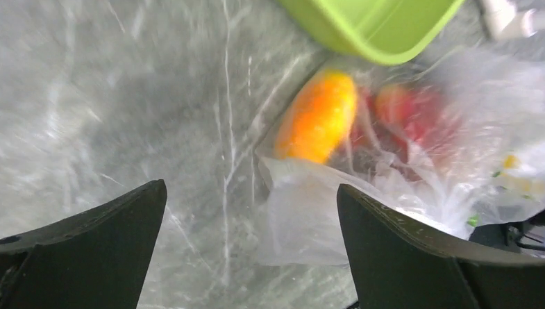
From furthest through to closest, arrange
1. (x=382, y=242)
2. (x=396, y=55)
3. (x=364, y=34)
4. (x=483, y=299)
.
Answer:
(x=364, y=34) → (x=396, y=55) → (x=382, y=242) → (x=483, y=299)

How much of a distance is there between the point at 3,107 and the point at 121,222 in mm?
183

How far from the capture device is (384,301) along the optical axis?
93 mm

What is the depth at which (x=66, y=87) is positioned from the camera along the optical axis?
0.726ft

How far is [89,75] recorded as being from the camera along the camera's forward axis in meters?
0.227

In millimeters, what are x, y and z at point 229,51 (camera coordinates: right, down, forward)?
(-40, -95, 274)

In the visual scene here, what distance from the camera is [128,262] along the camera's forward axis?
109 mm

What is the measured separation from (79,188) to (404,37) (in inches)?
12.49

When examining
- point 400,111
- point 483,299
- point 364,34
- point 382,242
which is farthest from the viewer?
point 364,34

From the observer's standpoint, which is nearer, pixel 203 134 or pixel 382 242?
pixel 382 242

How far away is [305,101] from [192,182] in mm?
128

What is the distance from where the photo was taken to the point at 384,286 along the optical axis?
0.093 metres

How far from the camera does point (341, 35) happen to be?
0.241m

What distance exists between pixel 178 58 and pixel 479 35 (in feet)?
1.394

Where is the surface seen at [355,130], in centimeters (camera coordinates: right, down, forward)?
(7.8, -2.3, 28.3)

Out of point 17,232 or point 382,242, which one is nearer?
point 382,242

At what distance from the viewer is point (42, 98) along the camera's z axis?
8.48 inches

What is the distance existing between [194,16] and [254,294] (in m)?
0.281

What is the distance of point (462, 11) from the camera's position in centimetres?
40.9

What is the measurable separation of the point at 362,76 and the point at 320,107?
0.233 feet

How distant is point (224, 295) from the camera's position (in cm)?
30.4

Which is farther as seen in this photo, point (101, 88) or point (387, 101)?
point (387, 101)

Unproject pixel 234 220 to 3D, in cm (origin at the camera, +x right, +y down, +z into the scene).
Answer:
(-3.8, 6.6, 29.8)
